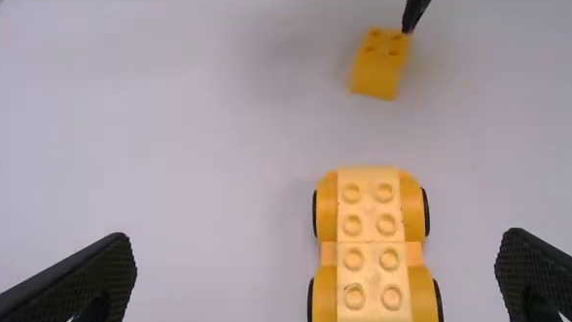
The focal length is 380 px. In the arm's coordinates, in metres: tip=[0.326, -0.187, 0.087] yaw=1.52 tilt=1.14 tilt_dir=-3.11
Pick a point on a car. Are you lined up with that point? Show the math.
Car: at (375, 263)
Going straight down, the gripper lands at: (353, 318)
Offset right in the picture ≈ 0.012 m
Offset up in the picture ≈ 0.022 m
Picture right, in the arm's axes = (cos(yaw), sin(yaw)) = (cos(1.52), sin(1.52)) = (0.051, 0.999)
Picture up, in the arm's axes = (-sin(yaw), cos(yaw)) = (-0.999, 0.051)
Move = offset right × picture right + offset up × picture up = 0.012 × (0.051, 0.999) + 0.022 × (-0.999, 0.051) = (-0.021, 0.013) m
New position = tip + move = (0.326, -0.187) + (-0.021, 0.013) = (0.305, -0.174) m
Length of the move = √((-0.021)² + 0.013²) = 0.025 m
Lined up (within 0.02 m)? 0.025 ≥ 0.02, so no
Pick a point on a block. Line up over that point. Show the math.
Block: at (381, 64)
Going straight down, the gripper lands at: (353, 318)
Offset right in the picture ≈ 0.029 m
Offset up in the picture ≈ 0.157 m
Picture right, in the arm's axes = (cos(yaw), sin(yaw)) = (cos(1.52), sin(1.52)) = (0.051, 0.999)
Picture up, in the arm's axes = (-sin(yaw), cos(yaw)) = (-0.999, 0.051)
Move = offset right × picture right + offset up × picture up = 0.029 × (0.051, 0.999) + 0.157 × (-0.999, 0.051) = (-0.155, 0.037) m
New position = tip + move = (0.326, -0.187) + (-0.155, 0.037) = (0.171, -0.150) m
Length of the move = √((-0.155)² + 0.037²) = 0.159 m
Lined up already (within 0.02 m)? 0.159 ≥ 0.02, so no
